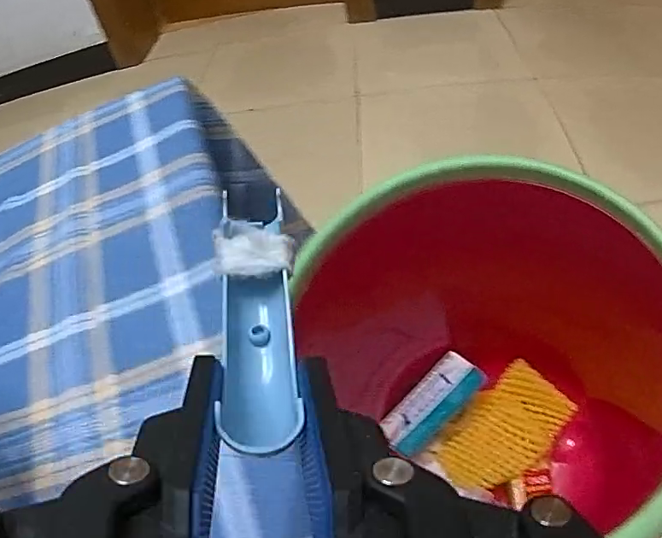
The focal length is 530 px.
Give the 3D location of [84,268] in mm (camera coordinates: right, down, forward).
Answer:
(-147, 1, 289)

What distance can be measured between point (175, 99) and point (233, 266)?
1.049 ft

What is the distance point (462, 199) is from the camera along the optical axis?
0.32 meters

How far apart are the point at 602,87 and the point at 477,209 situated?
1.20 meters

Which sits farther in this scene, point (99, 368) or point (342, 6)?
point (342, 6)

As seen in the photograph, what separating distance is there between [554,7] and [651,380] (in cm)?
172.1

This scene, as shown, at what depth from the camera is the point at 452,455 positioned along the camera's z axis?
405 mm

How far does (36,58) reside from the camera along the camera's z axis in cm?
176.1

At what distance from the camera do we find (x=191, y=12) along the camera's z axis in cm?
192.5

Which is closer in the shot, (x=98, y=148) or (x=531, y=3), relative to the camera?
(x=98, y=148)

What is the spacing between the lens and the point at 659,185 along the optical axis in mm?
984

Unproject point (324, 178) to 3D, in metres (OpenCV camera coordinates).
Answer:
(-0.014, -0.203, 1.178)

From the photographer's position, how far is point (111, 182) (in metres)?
0.34

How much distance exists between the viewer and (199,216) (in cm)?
30.0

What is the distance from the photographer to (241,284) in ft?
0.44

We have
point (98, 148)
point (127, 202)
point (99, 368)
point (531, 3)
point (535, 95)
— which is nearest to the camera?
point (99, 368)

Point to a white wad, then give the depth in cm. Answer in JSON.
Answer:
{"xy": [252, 251], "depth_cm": 13.5}

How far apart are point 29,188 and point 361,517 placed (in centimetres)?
38.9
